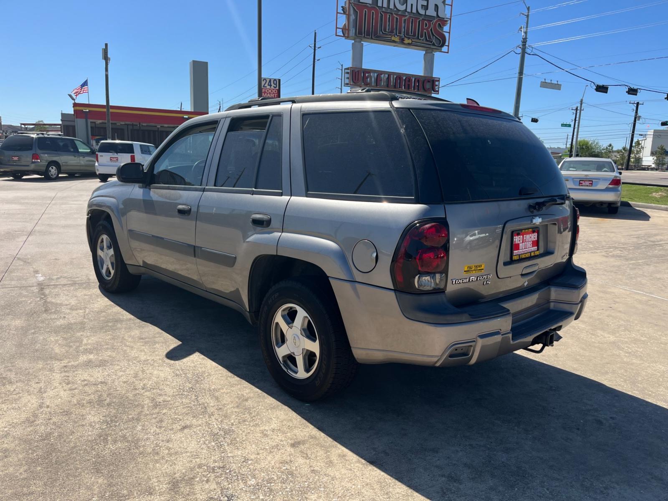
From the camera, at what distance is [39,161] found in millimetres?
21203

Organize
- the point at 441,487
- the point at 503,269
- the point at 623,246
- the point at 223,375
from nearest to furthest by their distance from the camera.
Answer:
1. the point at 441,487
2. the point at 503,269
3. the point at 223,375
4. the point at 623,246

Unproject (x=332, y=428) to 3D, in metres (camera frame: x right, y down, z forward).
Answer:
(-0.01, 1.07, 3.11)

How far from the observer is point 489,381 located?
151 inches

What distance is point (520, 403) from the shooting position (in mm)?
3490

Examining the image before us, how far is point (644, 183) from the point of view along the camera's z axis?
1075 inches

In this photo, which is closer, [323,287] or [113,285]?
[323,287]

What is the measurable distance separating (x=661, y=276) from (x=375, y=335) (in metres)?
6.15

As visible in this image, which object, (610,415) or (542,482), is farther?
(610,415)

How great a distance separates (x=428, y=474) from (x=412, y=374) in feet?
4.16

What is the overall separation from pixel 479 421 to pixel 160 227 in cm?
310

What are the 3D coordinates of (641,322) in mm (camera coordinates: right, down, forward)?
(3143, 731, 5277)

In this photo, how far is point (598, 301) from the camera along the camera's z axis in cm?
595

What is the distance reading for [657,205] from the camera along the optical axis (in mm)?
15031

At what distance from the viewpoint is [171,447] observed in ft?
9.39

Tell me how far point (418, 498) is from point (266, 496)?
0.73 m

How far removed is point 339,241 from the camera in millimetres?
2979

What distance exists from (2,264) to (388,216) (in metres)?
6.08

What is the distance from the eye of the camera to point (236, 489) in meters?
2.52

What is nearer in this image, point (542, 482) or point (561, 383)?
point (542, 482)

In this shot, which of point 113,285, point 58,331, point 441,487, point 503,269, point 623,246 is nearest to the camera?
point 441,487

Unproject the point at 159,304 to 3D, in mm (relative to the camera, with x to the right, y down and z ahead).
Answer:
(-1805, 564, 5355)

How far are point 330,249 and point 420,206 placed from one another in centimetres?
60
